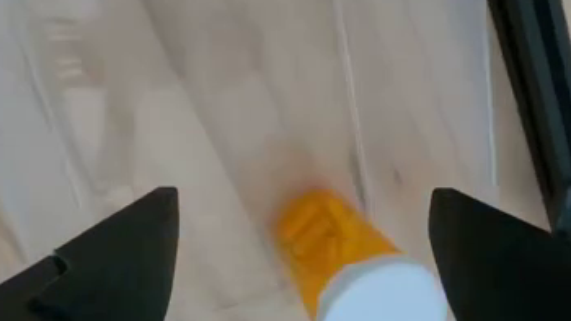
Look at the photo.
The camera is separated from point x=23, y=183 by 205 mm.
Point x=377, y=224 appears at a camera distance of 254 mm.
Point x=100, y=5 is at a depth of 189 mm.
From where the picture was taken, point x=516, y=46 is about 239 mm away.
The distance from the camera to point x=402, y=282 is 182 mm.
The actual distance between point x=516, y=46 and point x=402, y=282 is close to 126 mm.
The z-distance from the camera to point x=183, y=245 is 231 mm.
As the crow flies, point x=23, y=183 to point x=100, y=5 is 76 mm.
